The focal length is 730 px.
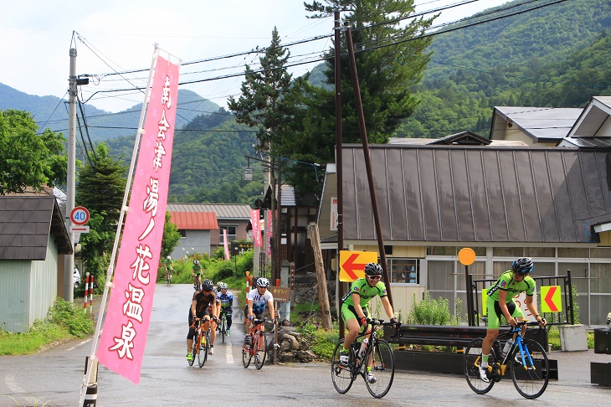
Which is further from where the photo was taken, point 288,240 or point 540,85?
point 540,85

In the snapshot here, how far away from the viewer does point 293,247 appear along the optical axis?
45031mm

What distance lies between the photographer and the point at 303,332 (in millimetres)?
17766

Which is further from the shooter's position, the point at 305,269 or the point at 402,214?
the point at 305,269

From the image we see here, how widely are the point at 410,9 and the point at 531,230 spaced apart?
51.7 feet

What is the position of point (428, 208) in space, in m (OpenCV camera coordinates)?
(4.15, 0.16, 24.72)

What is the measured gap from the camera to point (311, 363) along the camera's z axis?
16672 millimetres

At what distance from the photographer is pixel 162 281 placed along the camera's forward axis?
53000 millimetres

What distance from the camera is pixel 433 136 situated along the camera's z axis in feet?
204

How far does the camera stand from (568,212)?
24734 millimetres

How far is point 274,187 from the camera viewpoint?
121 feet

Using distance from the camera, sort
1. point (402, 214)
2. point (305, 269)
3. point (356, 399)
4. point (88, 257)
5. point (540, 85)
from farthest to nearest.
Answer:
point (540, 85)
point (305, 269)
point (88, 257)
point (402, 214)
point (356, 399)

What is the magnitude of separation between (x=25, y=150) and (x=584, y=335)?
65.0ft

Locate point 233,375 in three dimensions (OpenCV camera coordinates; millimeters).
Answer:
(-1274, 3061, 12992)

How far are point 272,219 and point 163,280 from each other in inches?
663

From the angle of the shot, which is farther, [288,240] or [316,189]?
[288,240]

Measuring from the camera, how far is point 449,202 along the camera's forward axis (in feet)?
81.7

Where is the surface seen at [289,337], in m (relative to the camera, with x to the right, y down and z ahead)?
(-0.37, 3.09, 16.77)

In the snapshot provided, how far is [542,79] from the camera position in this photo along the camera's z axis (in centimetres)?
6153

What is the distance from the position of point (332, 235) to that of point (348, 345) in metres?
22.0

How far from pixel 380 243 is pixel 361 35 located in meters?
18.0

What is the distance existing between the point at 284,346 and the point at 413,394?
23.2 feet

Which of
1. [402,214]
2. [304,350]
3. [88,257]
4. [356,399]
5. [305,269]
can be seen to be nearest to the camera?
[356,399]
